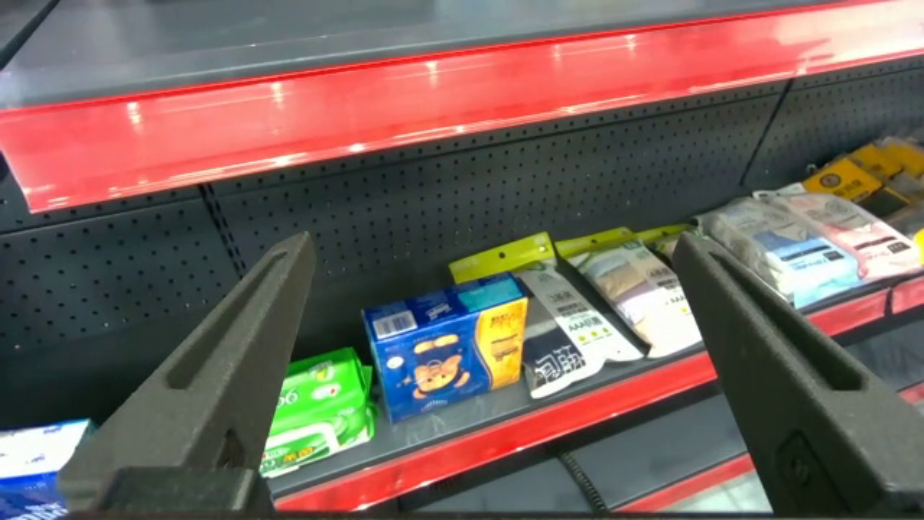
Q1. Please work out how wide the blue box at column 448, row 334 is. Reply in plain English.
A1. About 15.9 centimetres, judging by the image.

